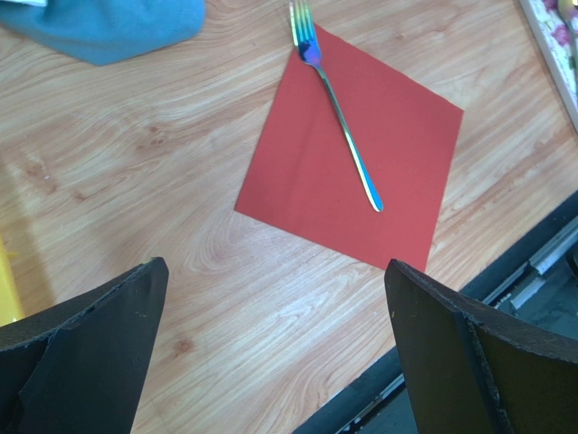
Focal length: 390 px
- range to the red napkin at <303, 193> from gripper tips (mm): 215
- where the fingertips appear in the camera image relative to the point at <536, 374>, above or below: above
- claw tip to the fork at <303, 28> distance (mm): 301
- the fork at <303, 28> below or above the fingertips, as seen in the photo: above
